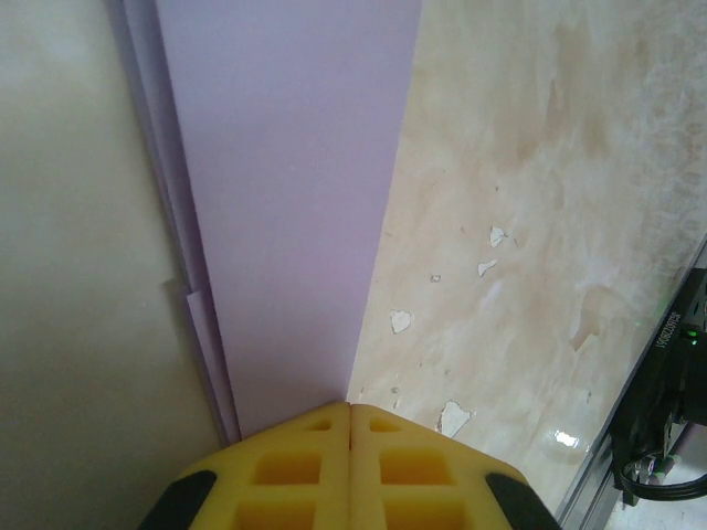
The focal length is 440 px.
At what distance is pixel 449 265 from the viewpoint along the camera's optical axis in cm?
11.8

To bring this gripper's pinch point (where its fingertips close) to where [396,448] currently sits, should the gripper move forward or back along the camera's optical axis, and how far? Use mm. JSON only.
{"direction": "back", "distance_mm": 22}

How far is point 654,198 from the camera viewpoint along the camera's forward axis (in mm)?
249

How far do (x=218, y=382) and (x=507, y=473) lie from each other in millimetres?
48

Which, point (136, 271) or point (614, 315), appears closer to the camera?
point (136, 271)

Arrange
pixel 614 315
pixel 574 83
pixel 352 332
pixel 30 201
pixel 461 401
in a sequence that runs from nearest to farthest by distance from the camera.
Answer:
pixel 30 201 < pixel 352 332 < pixel 461 401 < pixel 574 83 < pixel 614 315

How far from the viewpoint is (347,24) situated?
3.16 inches

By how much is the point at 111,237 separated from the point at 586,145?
0.176m

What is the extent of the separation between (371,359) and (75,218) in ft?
0.219

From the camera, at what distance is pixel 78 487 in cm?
6.2

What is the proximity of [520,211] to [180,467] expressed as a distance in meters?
0.122

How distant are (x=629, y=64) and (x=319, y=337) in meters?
0.202

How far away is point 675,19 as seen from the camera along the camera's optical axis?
23.6 centimetres

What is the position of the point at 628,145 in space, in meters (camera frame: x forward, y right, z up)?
(0.207, 0.136, 0.059)

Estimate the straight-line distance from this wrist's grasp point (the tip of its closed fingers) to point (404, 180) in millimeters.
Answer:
57

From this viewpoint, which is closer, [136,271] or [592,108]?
[136,271]

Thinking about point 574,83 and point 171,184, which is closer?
point 171,184

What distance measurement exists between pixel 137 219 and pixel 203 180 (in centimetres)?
1.1

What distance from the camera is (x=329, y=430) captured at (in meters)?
0.079

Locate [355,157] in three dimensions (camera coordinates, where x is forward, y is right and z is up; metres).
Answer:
(0.087, 0.002, 0.022)

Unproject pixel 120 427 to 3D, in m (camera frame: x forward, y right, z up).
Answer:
(0.065, -0.034, -0.024)

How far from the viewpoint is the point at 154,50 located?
62 millimetres

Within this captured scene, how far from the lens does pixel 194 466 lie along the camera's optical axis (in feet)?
0.219

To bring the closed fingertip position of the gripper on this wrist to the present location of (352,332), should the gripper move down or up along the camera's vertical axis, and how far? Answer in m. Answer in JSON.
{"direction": "up", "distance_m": 0.020}

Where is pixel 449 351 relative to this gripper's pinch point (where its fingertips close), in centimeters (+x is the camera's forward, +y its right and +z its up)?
(2.9, 2.8, 1.1)

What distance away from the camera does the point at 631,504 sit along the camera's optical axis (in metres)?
0.272

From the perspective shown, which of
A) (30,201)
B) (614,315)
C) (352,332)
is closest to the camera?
(30,201)
